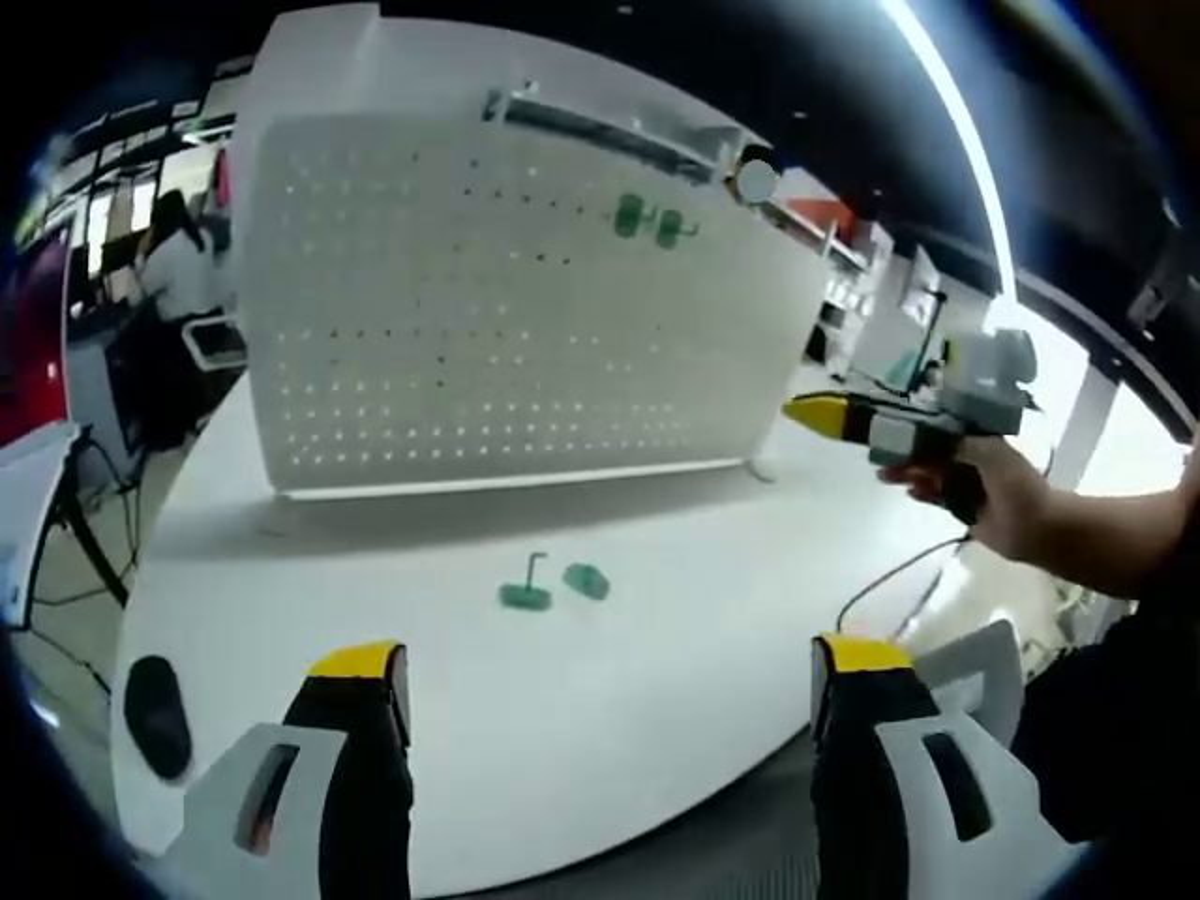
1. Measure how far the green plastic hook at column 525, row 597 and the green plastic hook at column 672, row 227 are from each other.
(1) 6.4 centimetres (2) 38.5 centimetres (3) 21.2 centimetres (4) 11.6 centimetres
2
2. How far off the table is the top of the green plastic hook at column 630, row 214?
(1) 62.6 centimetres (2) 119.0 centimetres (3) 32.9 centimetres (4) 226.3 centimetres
3
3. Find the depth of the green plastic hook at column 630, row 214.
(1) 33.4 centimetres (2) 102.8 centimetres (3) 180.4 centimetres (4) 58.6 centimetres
1
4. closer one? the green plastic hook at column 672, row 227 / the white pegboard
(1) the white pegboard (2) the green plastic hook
1
